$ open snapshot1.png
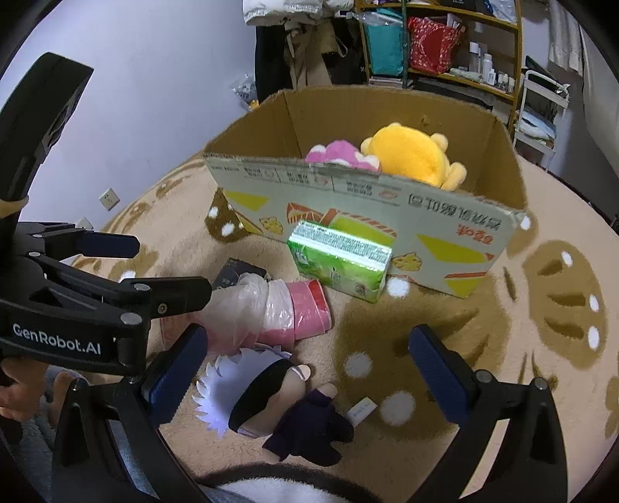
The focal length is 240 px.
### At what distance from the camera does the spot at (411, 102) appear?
Along the camera's viewing axis, the spot at (411, 102) is 19 centimeters out.

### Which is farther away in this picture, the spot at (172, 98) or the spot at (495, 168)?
Looking at the spot at (172, 98) and the spot at (495, 168), the one further back is the spot at (172, 98).

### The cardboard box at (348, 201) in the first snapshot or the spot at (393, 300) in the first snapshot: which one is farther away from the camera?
Of the cardboard box at (348, 201) in the first snapshot and the spot at (393, 300) in the first snapshot, the one sitting further away is the spot at (393, 300) in the first snapshot.

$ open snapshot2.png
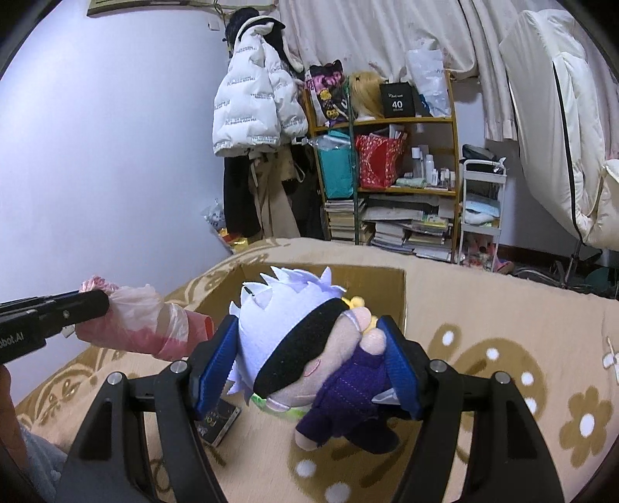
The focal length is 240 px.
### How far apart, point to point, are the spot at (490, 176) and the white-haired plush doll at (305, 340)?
The direct distance between the spot at (490, 176) and the white-haired plush doll at (305, 340) works out to 100 centimeters.

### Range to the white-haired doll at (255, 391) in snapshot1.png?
Measured from the camera, the white-haired doll at (255, 391) in snapshot1.png is 13 centimeters away.

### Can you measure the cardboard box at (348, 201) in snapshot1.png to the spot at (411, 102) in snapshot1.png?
The estimated distance from the spot at (411, 102) in snapshot1.png to the cardboard box at (348, 201) in snapshot1.png is 15 centimeters.

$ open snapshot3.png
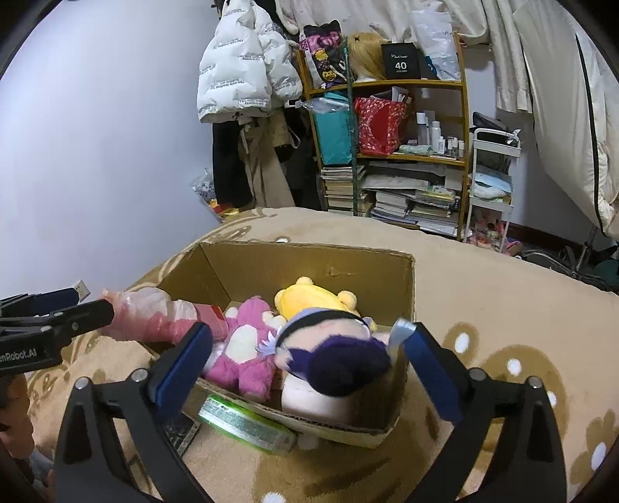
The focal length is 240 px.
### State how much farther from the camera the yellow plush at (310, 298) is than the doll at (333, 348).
The distance from the camera to the yellow plush at (310, 298) exceeds that to the doll at (333, 348) by 10 centimeters.

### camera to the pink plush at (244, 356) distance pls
The camera sees the pink plush at (244, 356) at a depth of 21 centimeters.

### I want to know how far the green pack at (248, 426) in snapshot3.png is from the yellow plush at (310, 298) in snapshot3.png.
The real-world distance between the green pack at (248, 426) in snapshot3.png and the yellow plush at (310, 298) in snapshot3.png is approximately 13 centimeters.

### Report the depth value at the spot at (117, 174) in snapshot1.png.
The image puts the spot at (117, 174) in snapshot1.png at a depth of 83 centimeters.

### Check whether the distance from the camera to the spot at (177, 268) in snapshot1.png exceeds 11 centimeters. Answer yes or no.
Yes

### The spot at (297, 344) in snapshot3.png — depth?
The image puts the spot at (297, 344) in snapshot3.png at a depth of 14 centimeters.

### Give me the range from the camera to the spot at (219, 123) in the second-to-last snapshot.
The distance from the camera to the spot at (219, 123) in the second-to-last snapshot is 86 centimeters.

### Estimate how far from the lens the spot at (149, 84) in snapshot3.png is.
The camera is separated from the spot at (149, 84) in snapshot3.png by 77 centimeters.

